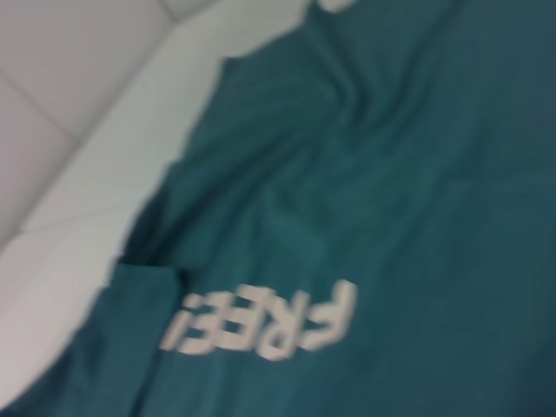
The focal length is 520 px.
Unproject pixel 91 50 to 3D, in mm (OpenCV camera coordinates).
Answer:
(-379, -317, 1052)

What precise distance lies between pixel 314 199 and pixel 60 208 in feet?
1.792

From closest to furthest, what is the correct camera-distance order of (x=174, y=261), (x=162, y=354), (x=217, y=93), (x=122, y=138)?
(x=162, y=354)
(x=174, y=261)
(x=217, y=93)
(x=122, y=138)

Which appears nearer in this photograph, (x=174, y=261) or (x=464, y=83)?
(x=464, y=83)

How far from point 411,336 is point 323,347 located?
0.192ft

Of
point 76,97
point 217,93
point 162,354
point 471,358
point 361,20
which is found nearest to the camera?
point 471,358

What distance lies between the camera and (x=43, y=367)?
530 millimetres

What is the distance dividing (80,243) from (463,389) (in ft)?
1.823

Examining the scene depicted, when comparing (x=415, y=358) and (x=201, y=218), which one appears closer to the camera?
(x=415, y=358)

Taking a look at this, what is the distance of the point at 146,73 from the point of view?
3.571 ft

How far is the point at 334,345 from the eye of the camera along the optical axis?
324mm

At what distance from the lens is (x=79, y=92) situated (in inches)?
40.59

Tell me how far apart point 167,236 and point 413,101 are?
0.272m

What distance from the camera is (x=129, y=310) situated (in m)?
0.479

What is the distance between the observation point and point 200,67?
89.4cm

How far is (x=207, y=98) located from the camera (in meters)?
0.767

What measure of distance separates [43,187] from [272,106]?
1.853 feet

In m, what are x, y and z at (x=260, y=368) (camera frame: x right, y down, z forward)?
(-0.015, 0.105, 0.349)

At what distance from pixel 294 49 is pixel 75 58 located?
0.553 m

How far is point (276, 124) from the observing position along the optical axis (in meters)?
0.571

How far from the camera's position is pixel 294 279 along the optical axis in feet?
1.281

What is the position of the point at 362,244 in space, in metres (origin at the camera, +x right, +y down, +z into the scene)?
(0.056, 0.024, 0.369)

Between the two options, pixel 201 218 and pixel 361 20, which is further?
pixel 361 20
